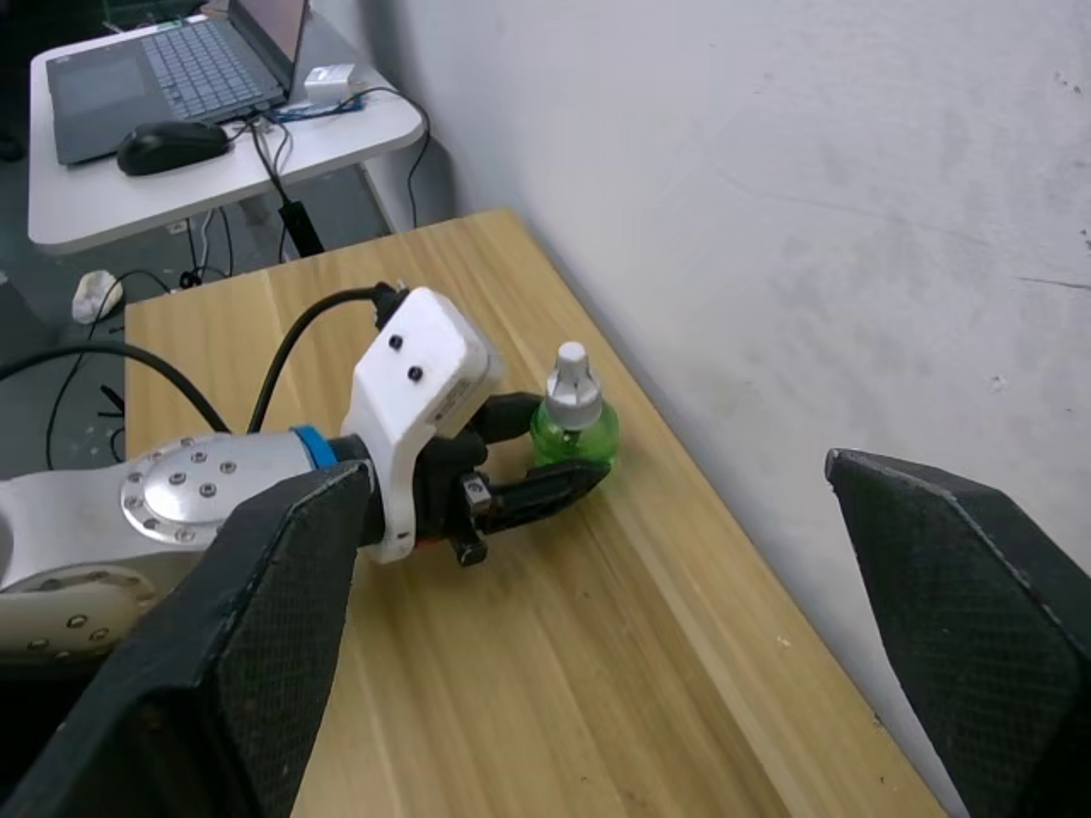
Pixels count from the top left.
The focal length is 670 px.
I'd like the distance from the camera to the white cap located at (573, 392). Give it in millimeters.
304 mm.

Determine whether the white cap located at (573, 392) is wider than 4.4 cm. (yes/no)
No.

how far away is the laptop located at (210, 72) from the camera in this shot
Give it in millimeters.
857 mm.

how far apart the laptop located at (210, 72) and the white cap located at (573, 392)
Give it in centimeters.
83.9 cm.

